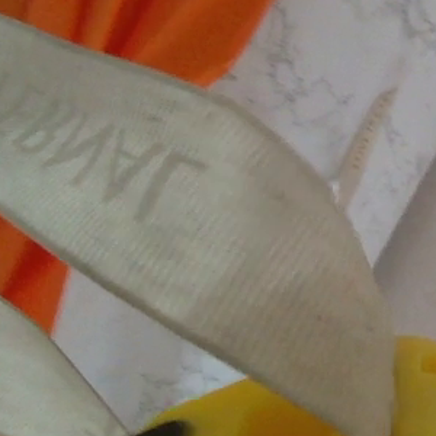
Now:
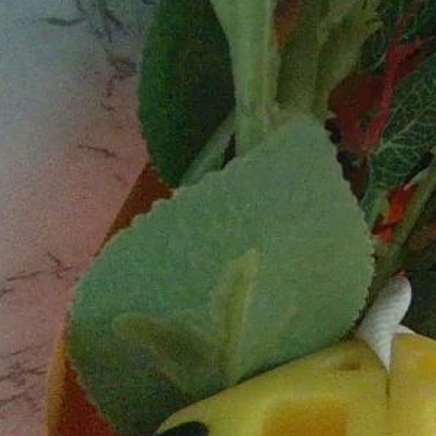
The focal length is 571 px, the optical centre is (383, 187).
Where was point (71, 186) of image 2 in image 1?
out of view
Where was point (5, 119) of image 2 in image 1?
out of view
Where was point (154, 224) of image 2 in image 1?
out of view
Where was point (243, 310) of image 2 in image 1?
out of view
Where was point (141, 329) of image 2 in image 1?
out of view
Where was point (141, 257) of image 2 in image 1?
out of view
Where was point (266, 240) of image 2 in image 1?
out of view
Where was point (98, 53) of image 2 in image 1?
out of view
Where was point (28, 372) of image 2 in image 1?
out of view
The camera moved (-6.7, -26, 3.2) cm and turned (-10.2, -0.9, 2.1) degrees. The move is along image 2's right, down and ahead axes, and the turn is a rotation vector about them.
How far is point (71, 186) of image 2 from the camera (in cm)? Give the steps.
Same point in image 1: out of view, so can't triangulate
Depth by eye: about 8.1 cm
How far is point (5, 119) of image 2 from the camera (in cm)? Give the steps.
Same point in image 1: out of view, so can't triangulate
Depth by eye: about 6.8 cm
